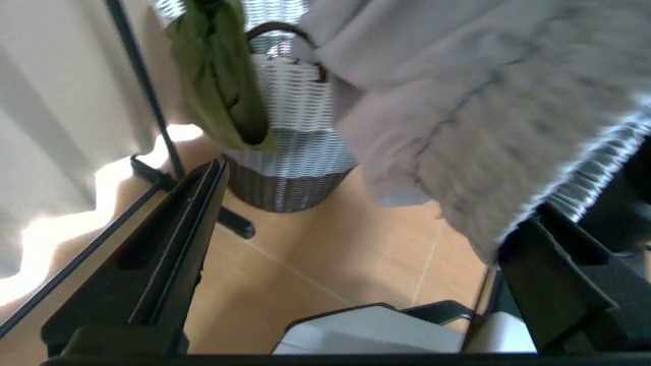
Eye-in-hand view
point (63,266) camera distance = 72.5 centimeters
point (347,253) distance from point (265,270) = 20.8 centimeters
point-to-point distance point (324,144)–point (63,266) = 63.5 centimeters
depth gap point (324,144) vs point (373,342) = 18.7 centimeters
depth at point (251,62) = 49.2 centimeters
